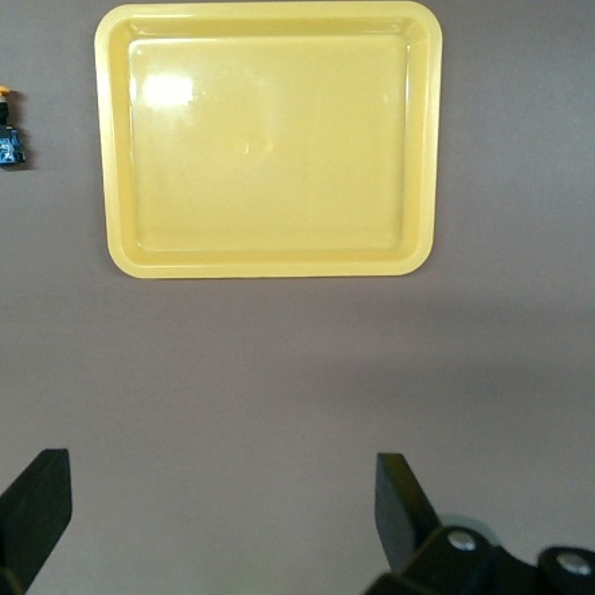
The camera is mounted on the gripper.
### From the tips of the fingers, how far is it to the yellow tray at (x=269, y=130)?
43.1 cm

